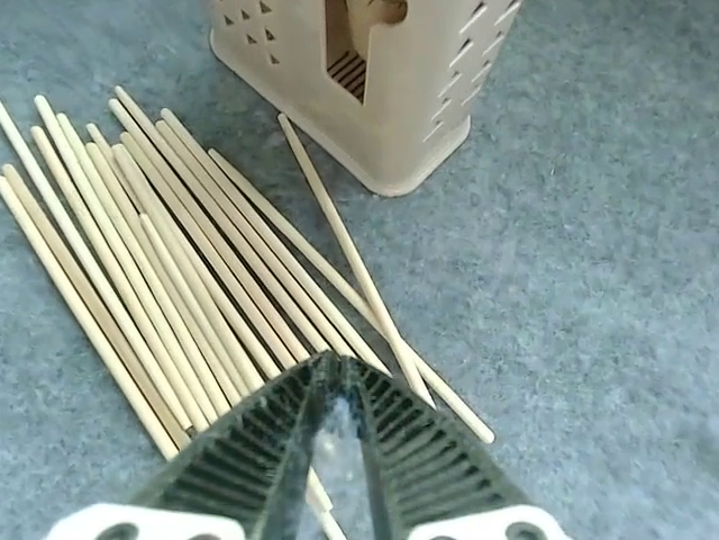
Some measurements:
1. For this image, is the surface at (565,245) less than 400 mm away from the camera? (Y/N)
Y
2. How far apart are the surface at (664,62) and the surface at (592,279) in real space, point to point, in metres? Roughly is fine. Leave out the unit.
0.15
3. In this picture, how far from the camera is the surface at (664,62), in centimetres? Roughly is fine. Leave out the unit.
30
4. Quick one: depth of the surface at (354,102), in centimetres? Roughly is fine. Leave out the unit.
21
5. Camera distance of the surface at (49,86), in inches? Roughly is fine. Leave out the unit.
10
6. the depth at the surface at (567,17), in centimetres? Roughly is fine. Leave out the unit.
30
